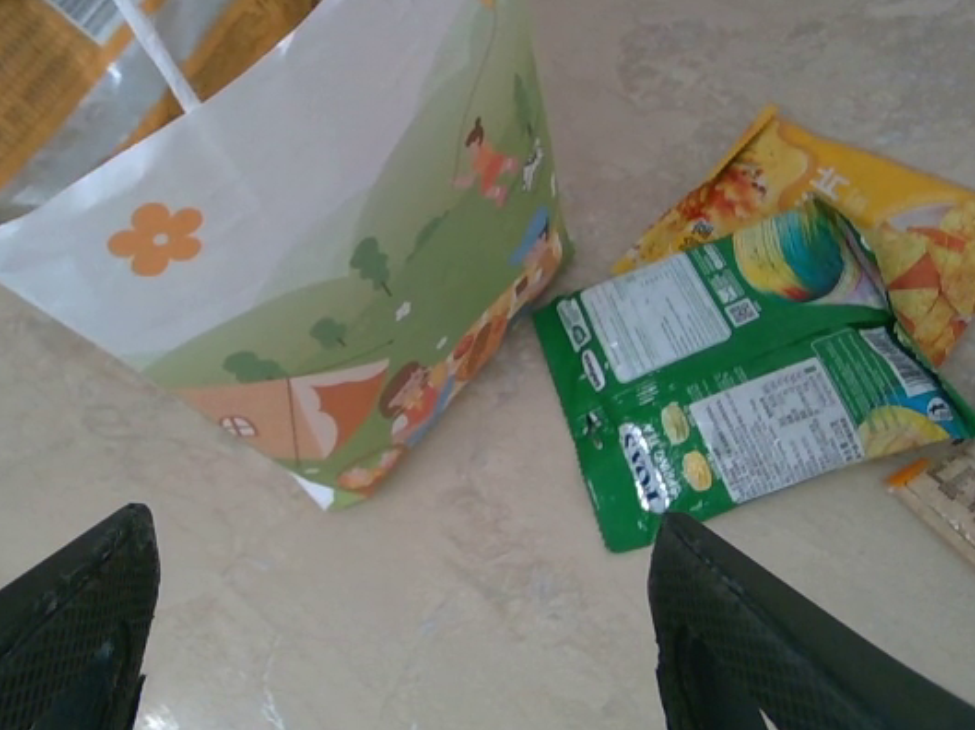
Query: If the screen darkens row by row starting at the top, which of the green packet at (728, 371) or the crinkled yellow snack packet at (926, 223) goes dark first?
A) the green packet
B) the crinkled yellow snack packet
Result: B)
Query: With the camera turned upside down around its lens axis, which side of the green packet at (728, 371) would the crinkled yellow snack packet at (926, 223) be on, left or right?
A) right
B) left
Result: B)
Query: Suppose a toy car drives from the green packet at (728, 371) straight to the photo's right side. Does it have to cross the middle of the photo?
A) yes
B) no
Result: B)
